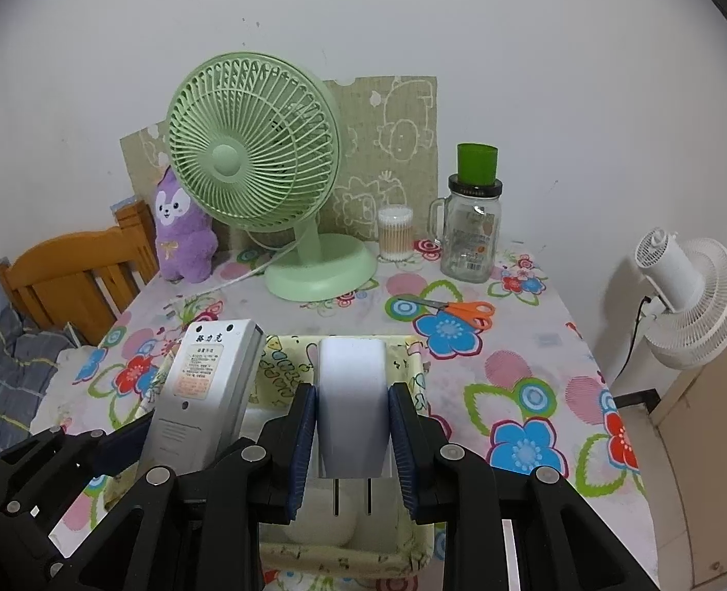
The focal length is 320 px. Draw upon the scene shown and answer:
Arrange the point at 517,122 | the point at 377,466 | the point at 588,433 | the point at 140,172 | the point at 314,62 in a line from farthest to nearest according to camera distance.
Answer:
the point at 140,172, the point at 517,122, the point at 314,62, the point at 588,433, the point at 377,466

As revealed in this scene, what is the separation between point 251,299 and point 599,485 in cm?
47.6

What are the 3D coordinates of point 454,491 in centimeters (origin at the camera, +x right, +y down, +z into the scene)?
(2.3, 4.8, 6.5)

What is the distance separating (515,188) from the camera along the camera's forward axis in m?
0.490

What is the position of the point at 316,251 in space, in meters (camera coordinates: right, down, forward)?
(-0.068, -0.063, 0.454)

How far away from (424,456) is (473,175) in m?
0.358

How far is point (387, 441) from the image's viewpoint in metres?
0.108

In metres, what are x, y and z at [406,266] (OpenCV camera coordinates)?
(0.064, -0.043, 0.474)

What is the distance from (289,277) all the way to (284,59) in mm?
290

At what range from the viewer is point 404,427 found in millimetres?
89

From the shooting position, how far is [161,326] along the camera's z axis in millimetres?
404

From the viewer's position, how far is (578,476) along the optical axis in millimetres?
193

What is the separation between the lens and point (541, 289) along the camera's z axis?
0.407 metres

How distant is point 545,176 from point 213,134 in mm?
517

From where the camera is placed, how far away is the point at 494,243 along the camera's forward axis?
39.5 cm

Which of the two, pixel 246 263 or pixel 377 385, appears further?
pixel 246 263

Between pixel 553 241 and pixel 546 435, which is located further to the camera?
pixel 553 241

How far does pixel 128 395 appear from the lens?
0.979 ft

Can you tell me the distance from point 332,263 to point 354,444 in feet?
1.193

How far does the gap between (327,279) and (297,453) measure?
0.356 m

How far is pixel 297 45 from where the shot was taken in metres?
0.366

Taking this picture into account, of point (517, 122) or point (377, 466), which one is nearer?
point (377, 466)

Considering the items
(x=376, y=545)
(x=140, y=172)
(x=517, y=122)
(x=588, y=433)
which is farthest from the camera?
(x=140, y=172)
